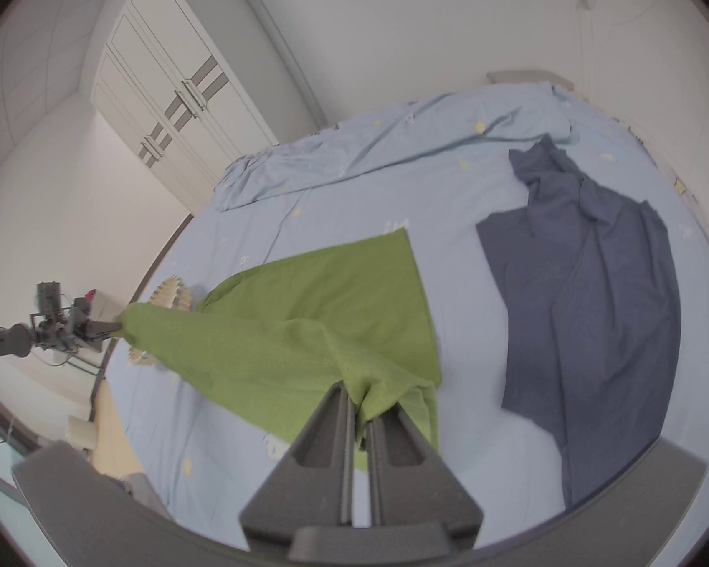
Prompt: In this photo, does the point at (519, 359) lie less than 390 millimeters from the point the shot was taken from? (yes/no)
Response: Yes.

Prompt: The point at (307, 218) to the point at (453, 214), how far?
Response: 346 millimeters.

Prompt: Camera-to-point at (446, 168) range?
Response: 433 millimeters.

Prompt: Tell me: the point at (456, 188) or the point at (307, 218), which is nearer the camera?
Response: The point at (456, 188).

Prompt: Please estimate how far the point at (519, 359) lies from the point at (456, 188).
Response: 333 millimeters.

Prompt: 2000 millimeters — is the point at (297, 163) closer than that to the camera? (yes/no)
Response: Yes.

Prompt: How far back from the lens is the point at (453, 214)?
Response: 354 millimeters.

